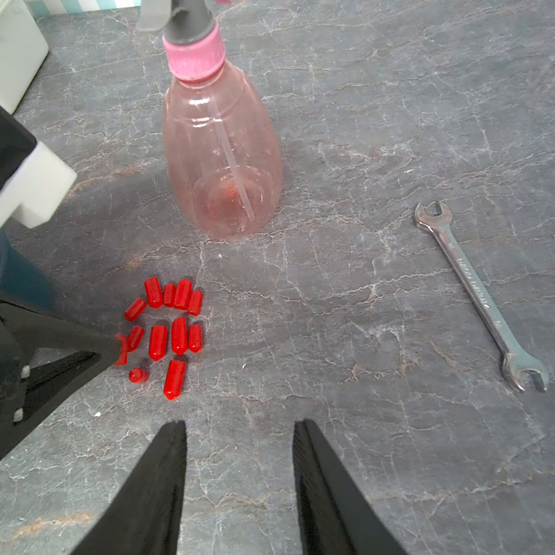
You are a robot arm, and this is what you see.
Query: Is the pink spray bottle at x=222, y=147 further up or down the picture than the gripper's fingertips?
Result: Up.
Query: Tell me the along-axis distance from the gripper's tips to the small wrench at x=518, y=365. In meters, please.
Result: 0.086 m.
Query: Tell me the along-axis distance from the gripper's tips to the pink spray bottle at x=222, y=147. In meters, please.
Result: 0.142 m.
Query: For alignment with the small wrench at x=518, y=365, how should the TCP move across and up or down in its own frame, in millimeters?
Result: Right: 172 mm; down: 48 mm.
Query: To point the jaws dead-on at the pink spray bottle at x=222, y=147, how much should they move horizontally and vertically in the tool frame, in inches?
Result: Left: 0.5 in; up: 2.5 in.
